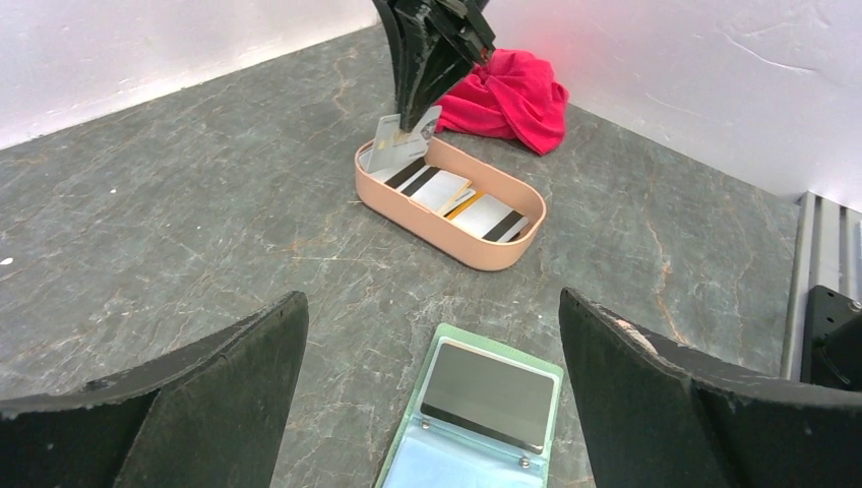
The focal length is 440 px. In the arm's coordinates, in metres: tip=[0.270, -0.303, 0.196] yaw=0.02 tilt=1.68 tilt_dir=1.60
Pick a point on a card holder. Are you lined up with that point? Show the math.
Card holder: at (486, 254)
Spot straight below the gripper: (402, 483)
Error right in the image ≈ 0.061 m
Error up in the image ≈ 0.174 m
Image right, in the arm's axes = (cos(yaw), sin(yaw)) = (cos(0.02), sin(0.02)) = (1.000, 0.020)
Image up, in the arm's axes = (-sin(yaw), cos(yaw)) = (-0.020, 1.000)
Move = error right × image right + error up × image up = 0.061 × (1.000, 0.020) + 0.174 × (-0.020, 1.000) = (0.058, 0.175) m
Target = tip + move = (0.270, -0.303) + (0.058, 0.175) = (0.328, -0.128) m
Length of the move = √(0.058² + 0.175²) = 0.184 m
Lined up (within 0.02 m)? 0.184 ≥ 0.02, so no
